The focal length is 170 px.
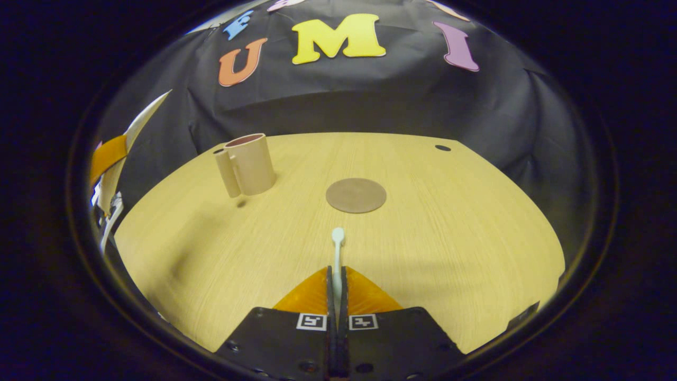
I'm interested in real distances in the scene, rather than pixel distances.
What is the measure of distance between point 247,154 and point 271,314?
0.785 ft

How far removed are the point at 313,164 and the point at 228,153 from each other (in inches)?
7.54

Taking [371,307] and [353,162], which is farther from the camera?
[353,162]

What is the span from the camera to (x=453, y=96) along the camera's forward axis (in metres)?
0.39

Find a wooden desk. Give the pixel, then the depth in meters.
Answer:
[449,238], 0.168 meters

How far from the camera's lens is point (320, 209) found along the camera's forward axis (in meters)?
0.23

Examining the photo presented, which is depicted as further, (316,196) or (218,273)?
(316,196)

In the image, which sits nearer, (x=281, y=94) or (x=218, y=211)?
(x=218, y=211)

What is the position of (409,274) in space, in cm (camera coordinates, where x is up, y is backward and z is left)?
(-8.7, -13.8, -6.8)

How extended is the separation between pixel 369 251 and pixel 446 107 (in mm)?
595

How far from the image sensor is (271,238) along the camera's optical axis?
7.32 inches

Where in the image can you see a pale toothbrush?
(337, 248)

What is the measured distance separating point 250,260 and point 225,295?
5.9 cm

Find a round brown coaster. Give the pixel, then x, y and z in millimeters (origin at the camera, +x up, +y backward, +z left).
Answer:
(355, 194), at (0, -255, -24)

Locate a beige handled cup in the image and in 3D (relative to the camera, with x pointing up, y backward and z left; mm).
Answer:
(248, 164), at (54, -233, 143)

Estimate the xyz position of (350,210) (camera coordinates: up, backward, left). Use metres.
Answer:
(-0.024, -0.223, -0.014)

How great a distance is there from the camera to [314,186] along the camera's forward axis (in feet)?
0.93

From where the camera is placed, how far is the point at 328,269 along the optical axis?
0.13 metres

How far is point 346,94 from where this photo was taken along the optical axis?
0.49 meters

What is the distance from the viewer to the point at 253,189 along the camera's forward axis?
0.26 meters

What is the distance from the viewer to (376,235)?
0.18m
